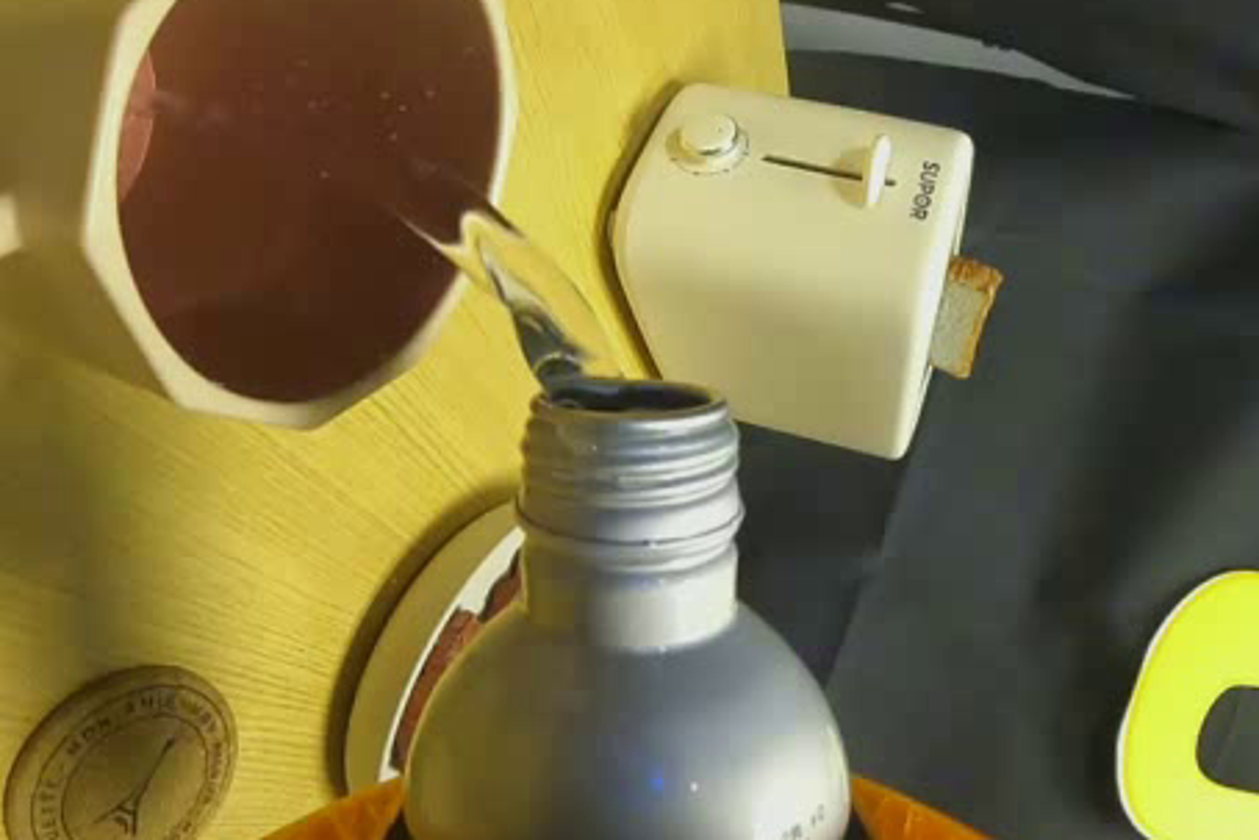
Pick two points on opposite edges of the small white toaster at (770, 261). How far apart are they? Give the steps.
Physical size ≈ 16.1 cm
Endpoints: (608, 227), (944, 299)
Apparent size = √((944 - 608)² + (299 - 227)²) = 344 px
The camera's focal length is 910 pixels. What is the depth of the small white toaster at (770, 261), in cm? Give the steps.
Distance = focal length × physical size / apparent size = 910 × 16.1 / 344 = 42.6 cm
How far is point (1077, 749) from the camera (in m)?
0.629
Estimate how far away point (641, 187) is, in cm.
41.7
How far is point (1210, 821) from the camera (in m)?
0.583
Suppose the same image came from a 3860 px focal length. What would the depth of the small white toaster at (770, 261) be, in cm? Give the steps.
Distance = focal length × physical size / apparent size = 3860 × 16.1 / 344 = 180.7 cm
